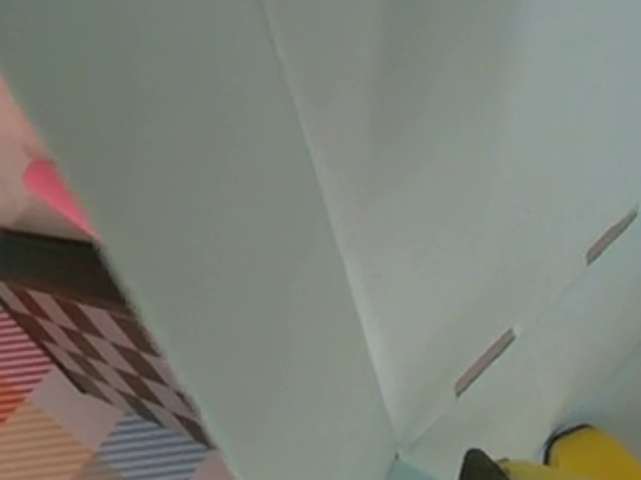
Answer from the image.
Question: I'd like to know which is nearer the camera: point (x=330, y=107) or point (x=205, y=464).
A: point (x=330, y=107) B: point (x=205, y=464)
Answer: A

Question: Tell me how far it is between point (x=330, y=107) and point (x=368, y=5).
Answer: 0.6 inches

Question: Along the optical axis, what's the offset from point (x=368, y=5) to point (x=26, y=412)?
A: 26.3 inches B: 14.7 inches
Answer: A

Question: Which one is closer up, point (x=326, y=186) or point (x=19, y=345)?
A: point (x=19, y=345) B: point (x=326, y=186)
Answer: B

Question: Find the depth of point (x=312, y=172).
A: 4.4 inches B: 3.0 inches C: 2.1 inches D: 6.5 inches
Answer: A

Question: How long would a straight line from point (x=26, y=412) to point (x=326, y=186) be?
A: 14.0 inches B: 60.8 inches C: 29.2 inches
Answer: C

